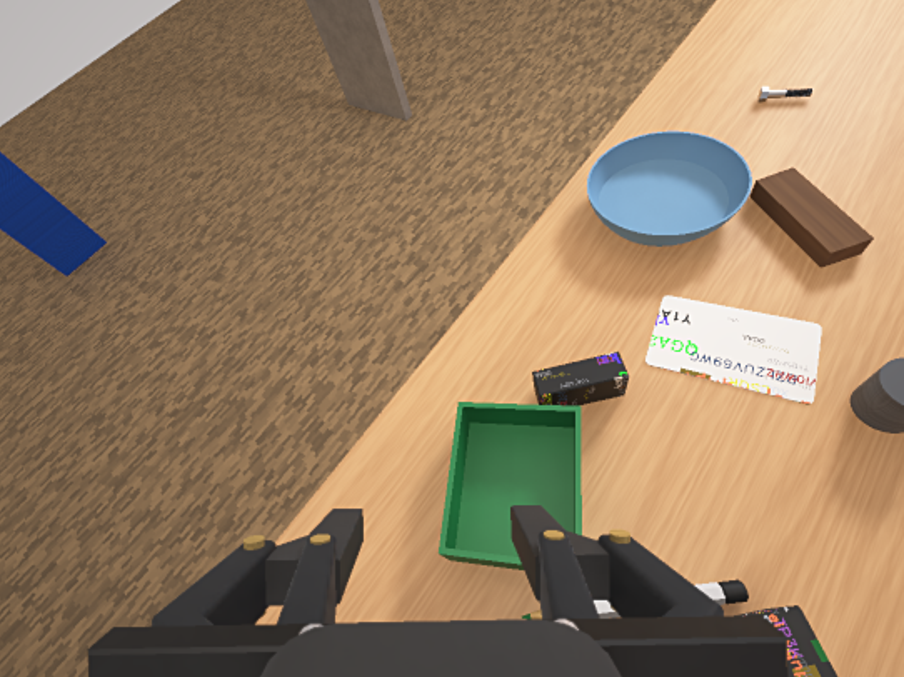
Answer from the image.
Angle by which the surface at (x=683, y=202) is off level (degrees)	0°
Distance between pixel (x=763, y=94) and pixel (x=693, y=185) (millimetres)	113 millimetres
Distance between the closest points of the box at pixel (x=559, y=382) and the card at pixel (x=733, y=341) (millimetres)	19 millimetres
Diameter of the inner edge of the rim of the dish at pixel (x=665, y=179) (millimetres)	102 millimetres
